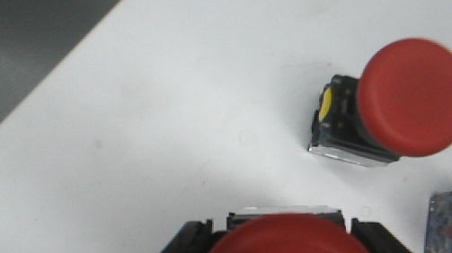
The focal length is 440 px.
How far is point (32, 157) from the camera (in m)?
0.190
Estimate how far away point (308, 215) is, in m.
0.098
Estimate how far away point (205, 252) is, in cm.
10.9
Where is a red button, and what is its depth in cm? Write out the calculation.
Position in the image: (415, 90)
Edges: (389, 149), (440, 46)
Apparent size = sqrt((440 - 389)^2 + (149 - 46)^2) = 115 px
Actual size: about 3.8 cm
Depth = focal length * actual size / apparent size = 440 * 3.8 / 115 = 14.5 cm
